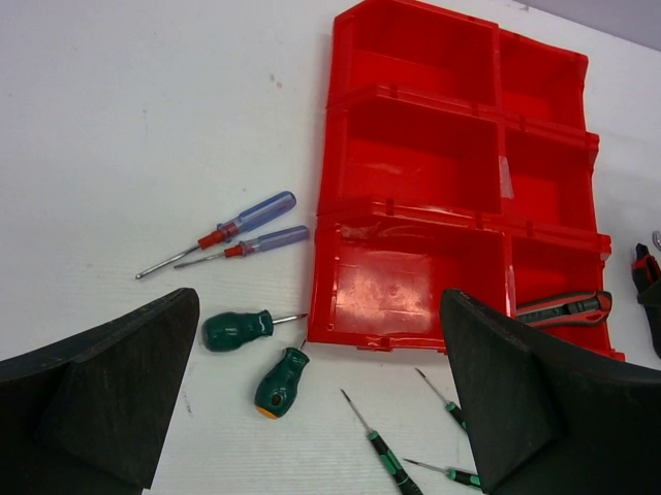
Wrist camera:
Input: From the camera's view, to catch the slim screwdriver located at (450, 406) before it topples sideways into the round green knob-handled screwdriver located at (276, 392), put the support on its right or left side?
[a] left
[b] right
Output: a
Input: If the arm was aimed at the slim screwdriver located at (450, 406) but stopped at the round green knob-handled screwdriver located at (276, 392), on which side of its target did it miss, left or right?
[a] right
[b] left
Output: b
